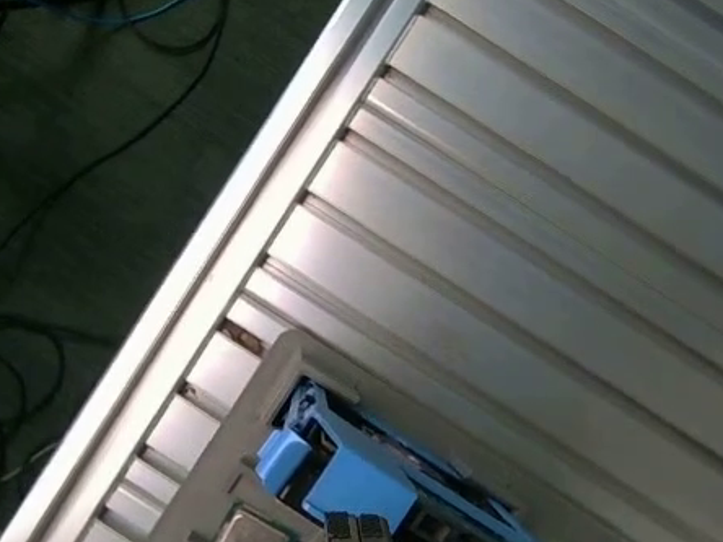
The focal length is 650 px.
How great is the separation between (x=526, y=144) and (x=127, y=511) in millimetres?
290

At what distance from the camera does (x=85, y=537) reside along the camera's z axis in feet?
1.076

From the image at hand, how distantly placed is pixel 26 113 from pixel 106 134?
15.4 cm

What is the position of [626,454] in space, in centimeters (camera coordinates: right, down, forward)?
(14.1, 9.8, 35.0)

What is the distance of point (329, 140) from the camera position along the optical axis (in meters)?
0.345

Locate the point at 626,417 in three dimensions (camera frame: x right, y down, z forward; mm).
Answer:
(140, 78, 351)

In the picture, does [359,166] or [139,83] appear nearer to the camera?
[359,166]

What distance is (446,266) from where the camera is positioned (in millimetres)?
348

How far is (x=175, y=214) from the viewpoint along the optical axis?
3.802ft

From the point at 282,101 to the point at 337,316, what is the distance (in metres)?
0.119

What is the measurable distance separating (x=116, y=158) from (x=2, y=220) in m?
0.240

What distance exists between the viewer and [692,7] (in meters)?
0.363

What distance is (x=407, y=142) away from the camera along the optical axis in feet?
1.146

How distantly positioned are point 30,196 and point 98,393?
96.0 centimetres

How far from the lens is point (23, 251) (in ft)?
3.735

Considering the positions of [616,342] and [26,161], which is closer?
[616,342]

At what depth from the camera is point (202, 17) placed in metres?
1.177

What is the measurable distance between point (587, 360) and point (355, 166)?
161 millimetres

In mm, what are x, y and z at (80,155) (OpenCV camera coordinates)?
(-517, -213, 1152)

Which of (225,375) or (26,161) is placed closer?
(225,375)

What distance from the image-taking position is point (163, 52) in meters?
1.169
